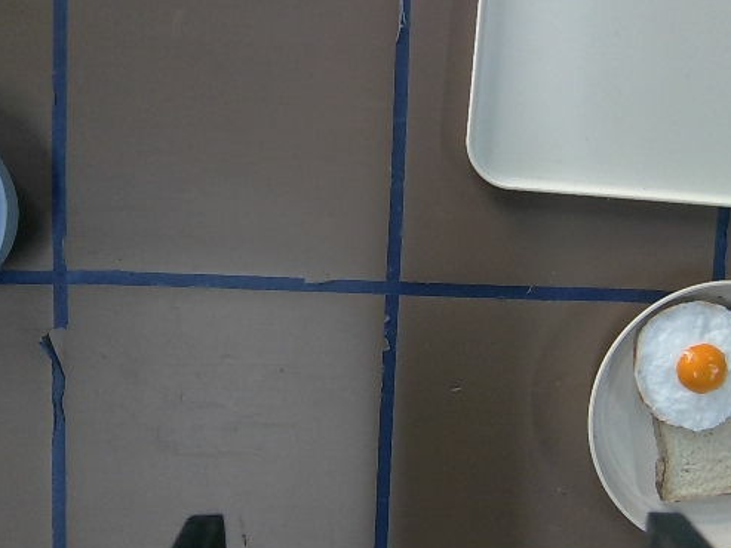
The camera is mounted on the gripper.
**Question:** Guess how far the spot at pixel 604,27 is from the lens. Give it in centimeters. Roughly is fine.
**Answer:** 49 cm

**Question:** Calculate the distance from the spot at pixel 237,31 to the spot at pixel 467,251. Give it in centimeters. Roughly is fine.
**Answer:** 23 cm

**Question:** Quick one: depth of the spot at pixel 504,43? Give it in centimeters. Roughly is fine.
**Answer:** 49 cm

**Question:** What's the range from the camera to the spot at pixel 169,230? Give it in centimeters. Roughly is fine.
**Answer:** 50 cm

**Question:** what depth is the spot at pixel 464,455 at
Give it in centimeters. Roughly is fine.
**Answer:** 51 cm

**Question:** How much distance lies between the spot at pixel 464,455 and the spot at pixel 581,535, point to point? Give it in centimeters. Roughly is fine.
**Answer:** 11 cm

